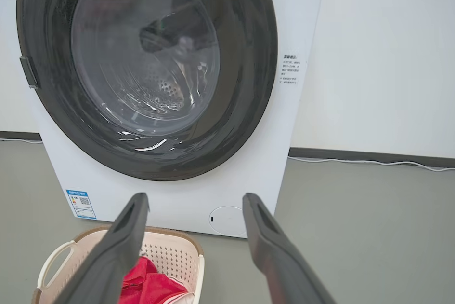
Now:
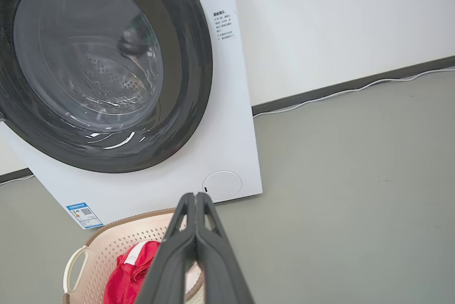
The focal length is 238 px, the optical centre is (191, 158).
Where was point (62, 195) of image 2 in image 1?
[66, 177]
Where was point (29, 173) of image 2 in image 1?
[38, 138]
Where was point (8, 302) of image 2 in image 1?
out of view
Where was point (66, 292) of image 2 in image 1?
[38, 287]
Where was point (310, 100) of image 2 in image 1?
[336, 159]
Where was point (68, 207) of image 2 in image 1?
[67, 190]
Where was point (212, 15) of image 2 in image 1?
[282, 56]
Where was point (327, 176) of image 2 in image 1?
[337, 245]
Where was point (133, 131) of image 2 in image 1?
[165, 139]
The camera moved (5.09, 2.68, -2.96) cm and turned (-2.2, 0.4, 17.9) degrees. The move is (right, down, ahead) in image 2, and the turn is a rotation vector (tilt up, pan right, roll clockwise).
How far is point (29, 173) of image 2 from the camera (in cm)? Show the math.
In image 1: (38, 138)
Lens distortion: small
With the camera's turn undone = (38, 138) rotated by (2.2, -0.4, -17.9) degrees = (35, 177)
Disparity in x = 35 − 29 = 6 px, too small to triangulate
Depth by eye ≈ 127.4 cm
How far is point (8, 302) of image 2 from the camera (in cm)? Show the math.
In image 1: out of view, so can't triangulate
Depth by eye ≈ 65.8 cm
